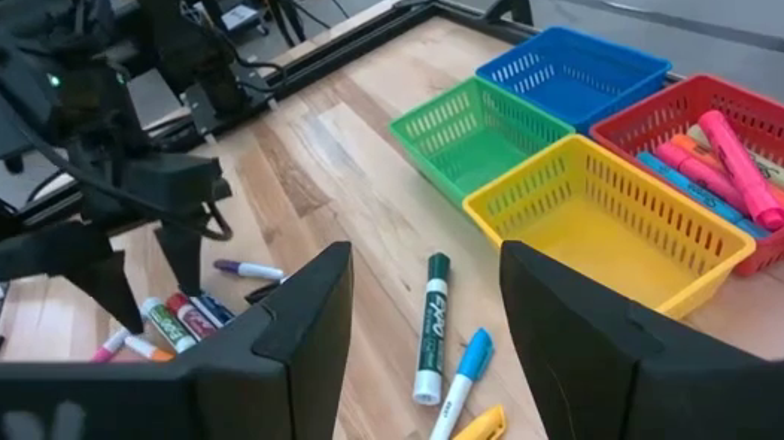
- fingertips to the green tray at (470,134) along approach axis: 16.1 inches.
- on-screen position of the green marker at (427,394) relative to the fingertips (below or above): Below.
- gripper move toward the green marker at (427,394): 0.8 inches right, 7.4 inches down, 5.8 inches forward.
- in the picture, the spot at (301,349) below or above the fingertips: Below.
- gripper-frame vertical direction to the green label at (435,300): Down.
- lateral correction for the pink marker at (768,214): Right.
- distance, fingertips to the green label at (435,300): 10.5 inches.
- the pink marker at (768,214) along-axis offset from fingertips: 7.3 inches.
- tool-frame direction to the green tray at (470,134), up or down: Down.
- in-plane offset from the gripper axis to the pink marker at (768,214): 9.5 inches right, 3.0 inches down.
